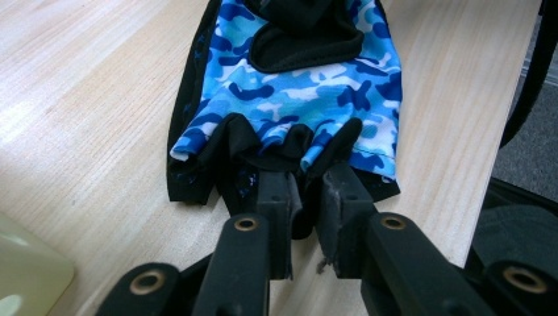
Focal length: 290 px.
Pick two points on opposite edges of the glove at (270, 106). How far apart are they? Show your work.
Real size: about 8.0 cm
Endpoints: (175, 106), (398, 106)
Size in the image = 398 - 175 = 223 px
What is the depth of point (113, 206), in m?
0.115
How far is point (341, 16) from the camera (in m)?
0.107
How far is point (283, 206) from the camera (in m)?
0.070
